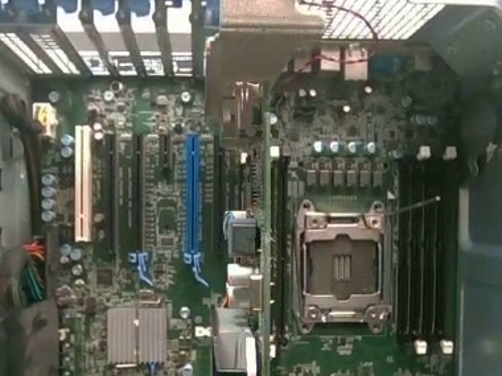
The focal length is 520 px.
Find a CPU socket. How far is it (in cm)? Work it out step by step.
Position in the image: (341, 251)
Opposite edges: (341, 321), (343, 212)
Apparent size = √((343 − 341)² + (321 − 212)²) = 109 px
Actual size ≈ 8.4 cm
Depth = focal length × actual size / apparent size = 520 × 8.4 / 109 = 40.1 cm
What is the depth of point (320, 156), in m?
0.40
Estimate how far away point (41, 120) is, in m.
0.37
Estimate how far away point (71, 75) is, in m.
0.39
